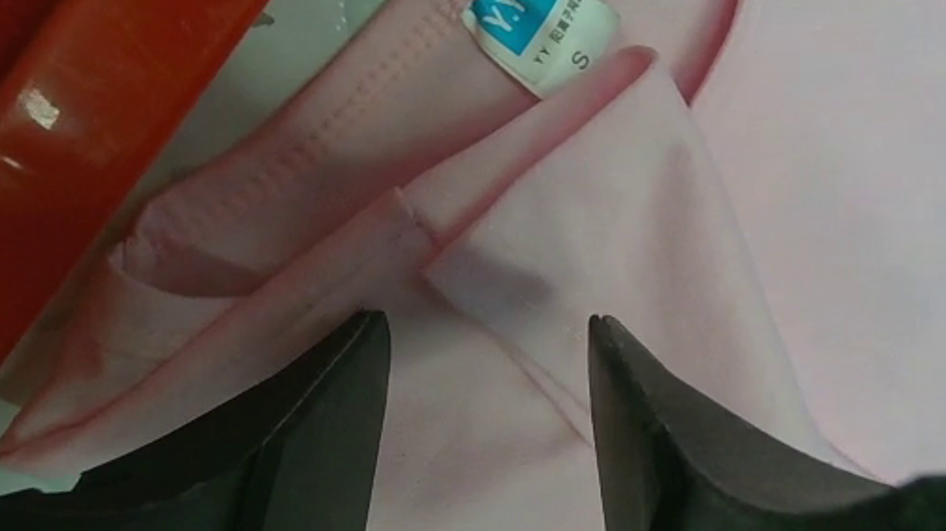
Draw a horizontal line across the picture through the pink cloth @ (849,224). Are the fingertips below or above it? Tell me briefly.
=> In the picture, the fingertips are below the pink cloth @ (849,224).
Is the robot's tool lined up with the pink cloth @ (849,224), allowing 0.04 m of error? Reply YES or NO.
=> NO.
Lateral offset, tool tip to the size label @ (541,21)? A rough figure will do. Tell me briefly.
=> About 0.01 m right, I think.
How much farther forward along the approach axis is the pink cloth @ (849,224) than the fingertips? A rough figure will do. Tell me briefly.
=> Close to 0.05 m.
